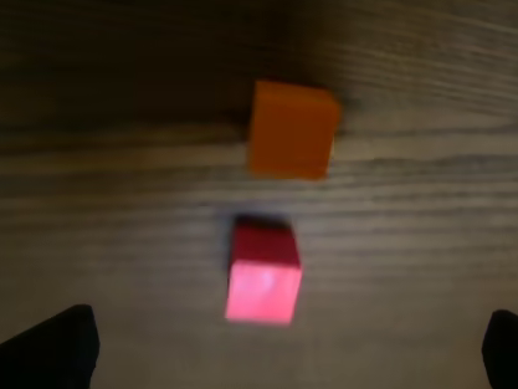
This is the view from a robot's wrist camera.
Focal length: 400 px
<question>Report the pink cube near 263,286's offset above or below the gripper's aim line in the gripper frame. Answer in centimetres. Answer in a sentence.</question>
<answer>The TCP, moving up or down in the gripper's frame to center on the pink cube near 263,286, needs to go 2.2 centimetres down.</answer>
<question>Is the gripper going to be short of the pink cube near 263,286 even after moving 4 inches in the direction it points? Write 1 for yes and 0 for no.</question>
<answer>0</answer>
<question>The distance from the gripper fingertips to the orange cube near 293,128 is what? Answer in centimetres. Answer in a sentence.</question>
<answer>The distance separating the orange cube near 293,128 from the fingertips is 5.9 centimetres.</answer>
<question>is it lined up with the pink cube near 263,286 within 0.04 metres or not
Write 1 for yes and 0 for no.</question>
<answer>1</answer>
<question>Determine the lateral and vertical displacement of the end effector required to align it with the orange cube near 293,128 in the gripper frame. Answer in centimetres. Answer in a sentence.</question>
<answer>The alignment correction needed for the orange cube near 293,128 in the gripper's own frame is 0.1 centimetres to the left and 3.5 centimetres up.</answer>
